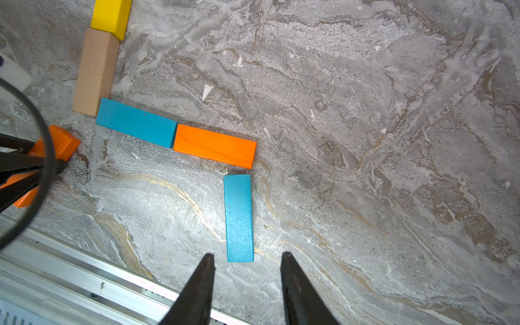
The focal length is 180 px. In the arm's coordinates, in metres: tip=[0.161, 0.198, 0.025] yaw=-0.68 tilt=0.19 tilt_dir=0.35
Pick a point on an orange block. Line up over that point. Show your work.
Orange block: pixel (231, 150)
Spot straight below the gripper: (241, 181)
Offset right in the picture: about -0.009 m
Offset up in the picture: about 0.026 m
Picture right, in the arm's axes = (cos(yaw), sin(yaw)) = (cos(-0.68), sin(-0.68)) = (0.778, -0.629)
Picture up, in the arm's axes = (-sin(yaw), cos(yaw)) = (0.629, 0.778)
Move = offset right * picture right + offset up * picture up = -0.009 * (0.778, -0.629) + 0.026 * (0.629, 0.778) = (0.009, 0.026) m
New position = tip + move = (0.161, 0.198) + (0.009, 0.026) = (0.170, 0.224) m
Distance to move = sqrt(0.009^2 + 0.026^2) = 0.028 m
Lined up already (within 0.02 m)? 0.028 >= 0.02, so no
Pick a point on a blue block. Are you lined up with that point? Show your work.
Blue block: pixel (141, 124)
Spot straight below the gripper: (241, 181)
Offset right in the picture: about -0.113 m
Offset up in the picture: about 0.049 m
Picture right, in the arm's axes = (cos(yaw), sin(yaw)) = (cos(-0.68), sin(-0.68)) = (0.778, -0.629)
Picture up, in the arm's axes = (-sin(yaw), cos(yaw)) = (0.629, 0.778)
Move = offset right * picture right + offset up * picture up = -0.113 * (0.778, -0.629) + 0.049 * (0.629, 0.778) = (-0.057, 0.109) m
New position = tip + move = (0.161, 0.198) + (-0.057, 0.109) = (0.104, 0.307) m
Distance to move = sqrt((-0.057)^2 + 0.109^2) = 0.123 m
Lined up (within 0.02 m)? 0.123 >= 0.02, so no
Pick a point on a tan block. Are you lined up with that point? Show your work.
Tan block: pixel (101, 43)
Spot straight below the gripper: (241, 181)
Offset right in the picture: about -0.157 m
Offset up in the picture: about 0.133 m
Picture right, in the arm's axes = (cos(yaw), sin(yaw)) = (cos(-0.68), sin(-0.68)) = (0.778, -0.629)
Picture up, in the arm's axes = (-sin(yaw), cos(yaw)) = (0.629, 0.778)
Move = offset right * picture right + offset up * picture up = -0.157 * (0.778, -0.629) + 0.133 * (0.629, 0.778) = (-0.038, 0.202) m
New position = tip + move = (0.161, 0.198) + (-0.038, 0.202) = (0.123, 0.400) m
Distance to move = sqrt((-0.038)^2 + 0.202^2) = 0.206 m
Lined up (within 0.02 m)? 0.206 >= 0.02, so no
